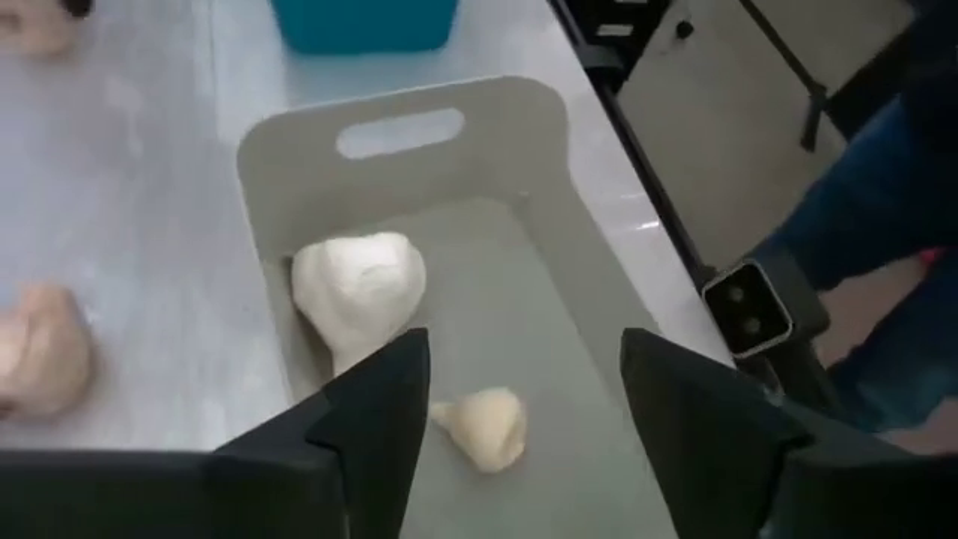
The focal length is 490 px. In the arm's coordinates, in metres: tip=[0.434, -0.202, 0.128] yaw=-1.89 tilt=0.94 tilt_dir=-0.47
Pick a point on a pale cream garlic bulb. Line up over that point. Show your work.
Pale cream garlic bulb: at (481, 419)
Going straight down, the gripper lands at: (452, 466)
Offset right in the image ≈ 0.009 m
Offset up in the image ≈ 0.015 m
Image right, in the arm's axes = (cos(yaw), sin(yaw)) = (cos(-1.89), sin(-1.89)) = (-0.314, -0.949)
Image up, in the arm's axes = (-sin(yaw), cos(yaw)) = (0.949, -0.314)
Move = offset right × image right + offset up × image up = 0.009 × (-0.314, -0.949) + 0.015 × (0.949, -0.314) = (0.011, -0.013) m
New position = tip + move = (0.434, -0.202) + (0.011, -0.013) = (0.445, -0.215) m
Distance to move = √(0.011² + (-0.013)²) = 0.017 m
Lined up already (within 0.02 m)? 0.017 < 0.02, so yes
